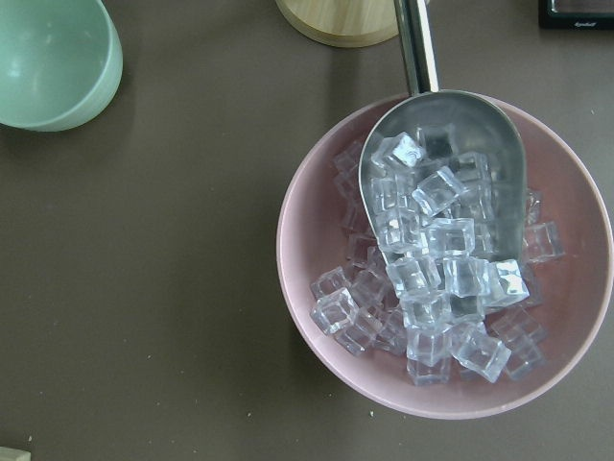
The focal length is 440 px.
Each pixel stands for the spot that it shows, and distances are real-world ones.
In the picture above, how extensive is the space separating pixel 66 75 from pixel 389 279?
343 mm

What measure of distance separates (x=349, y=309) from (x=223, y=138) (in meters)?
0.196

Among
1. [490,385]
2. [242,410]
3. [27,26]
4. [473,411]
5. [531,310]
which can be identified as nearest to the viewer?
[473,411]

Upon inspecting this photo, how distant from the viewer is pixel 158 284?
0.383 m

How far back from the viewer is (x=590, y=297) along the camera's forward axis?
0.265 metres

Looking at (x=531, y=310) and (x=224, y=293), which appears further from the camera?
(x=224, y=293)

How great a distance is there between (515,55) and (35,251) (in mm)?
456

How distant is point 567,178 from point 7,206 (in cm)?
46.0

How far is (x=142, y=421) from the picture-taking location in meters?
0.368

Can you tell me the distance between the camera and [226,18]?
413 millimetres

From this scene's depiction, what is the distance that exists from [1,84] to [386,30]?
339 mm

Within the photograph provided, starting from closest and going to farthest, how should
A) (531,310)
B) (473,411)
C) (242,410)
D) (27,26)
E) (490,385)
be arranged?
(473,411) → (490,385) → (531,310) → (242,410) → (27,26)

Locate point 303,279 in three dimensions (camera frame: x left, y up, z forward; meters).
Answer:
(0.003, -0.035, 0.307)

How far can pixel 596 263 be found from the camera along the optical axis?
267 millimetres

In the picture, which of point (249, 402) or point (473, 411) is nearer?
point (473, 411)

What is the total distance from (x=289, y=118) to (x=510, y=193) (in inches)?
7.93

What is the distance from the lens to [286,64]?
0.400 m

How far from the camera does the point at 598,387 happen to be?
1.100ft

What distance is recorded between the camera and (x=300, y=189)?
29.2 centimetres

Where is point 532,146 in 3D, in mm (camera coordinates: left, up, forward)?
(-145, 53, 285)

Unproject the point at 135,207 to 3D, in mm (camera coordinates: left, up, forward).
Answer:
(154, 19, 395)

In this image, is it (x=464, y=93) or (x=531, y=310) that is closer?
(x=464, y=93)

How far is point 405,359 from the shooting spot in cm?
31.5
